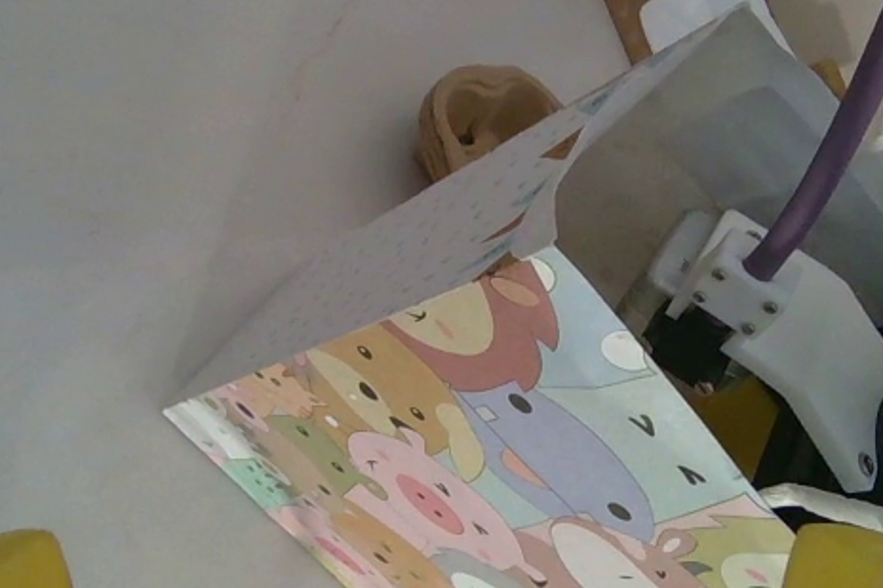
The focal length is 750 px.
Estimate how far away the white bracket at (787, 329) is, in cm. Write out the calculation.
True size ≈ 7.6 cm
Endpoints: (682, 224), (877, 419)
Size in pixels = sqrt((877 - 682)^2 + (419 - 224)^2) = 276 px
Depth = focal length * true size / size in pixels = 750 * 7.6 / 276 = 20.7 cm
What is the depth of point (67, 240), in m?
0.34
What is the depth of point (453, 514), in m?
0.24
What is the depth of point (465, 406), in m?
0.19
